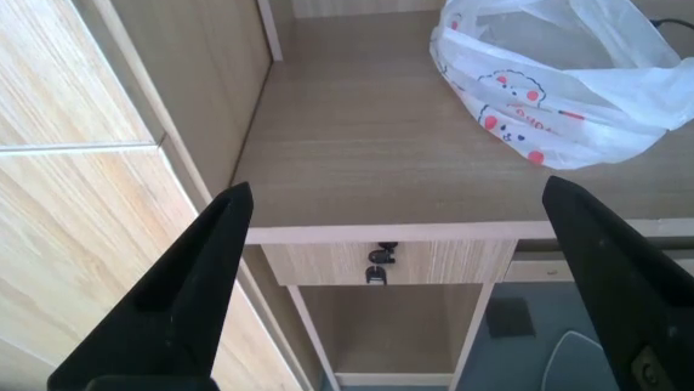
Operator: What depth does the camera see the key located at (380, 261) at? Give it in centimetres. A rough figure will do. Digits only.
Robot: 45
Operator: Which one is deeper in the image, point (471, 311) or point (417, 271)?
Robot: point (471, 311)
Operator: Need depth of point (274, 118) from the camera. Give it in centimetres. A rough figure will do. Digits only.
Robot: 53
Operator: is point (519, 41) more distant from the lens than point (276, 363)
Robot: nope
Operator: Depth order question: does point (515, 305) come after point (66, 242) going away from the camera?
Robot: yep
